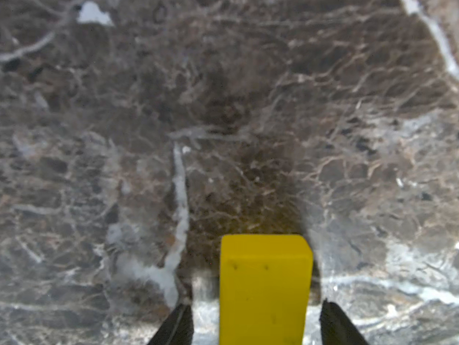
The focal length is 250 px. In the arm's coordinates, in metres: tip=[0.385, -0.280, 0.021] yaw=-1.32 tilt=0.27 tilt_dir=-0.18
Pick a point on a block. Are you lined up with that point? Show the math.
Block: at (264, 303)
Spot straight below the gripper: (253, 314)
Error right in the picture ≈ 0.003 m
Error up in the picture ≈ 0.014 m
Picture right, in the arm's axes = (cos(yaw), sin(yaw)) = (cos(-1.32), sin(-1.32)) = (0.248, -0.969)
Picture up, in the arm's axes = (-sin(yaw), cos(yaw)) = (0.969, 0.248)
Move = error right × picture right + error up × picture up = 0.003 × (0.248, -0.969) + 0.014 × (0.969, 0.248) = (0.014, 0.001) m
New position = tip + move = (0.385, -0.280) + (0.014, 0.001) = (0.399, -0.279) m
Distance to move = √(0.014² + 0.001²) = 0.014 m
Lined up (within 0.02 m)? 0.014 < 0.02, so yes
